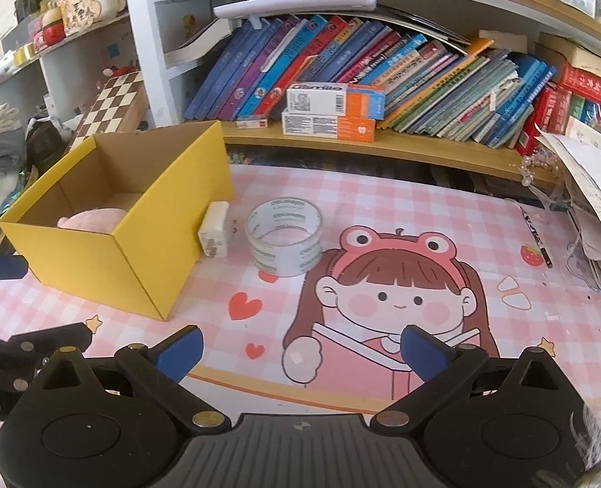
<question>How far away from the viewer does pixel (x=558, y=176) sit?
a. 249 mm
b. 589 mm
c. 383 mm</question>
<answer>c.</answer>
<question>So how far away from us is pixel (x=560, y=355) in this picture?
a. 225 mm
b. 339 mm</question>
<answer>a.</answer>
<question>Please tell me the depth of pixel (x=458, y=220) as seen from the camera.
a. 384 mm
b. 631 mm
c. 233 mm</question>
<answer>a.</answer>
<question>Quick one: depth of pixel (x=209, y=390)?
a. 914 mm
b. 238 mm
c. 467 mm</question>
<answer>b.</answer>
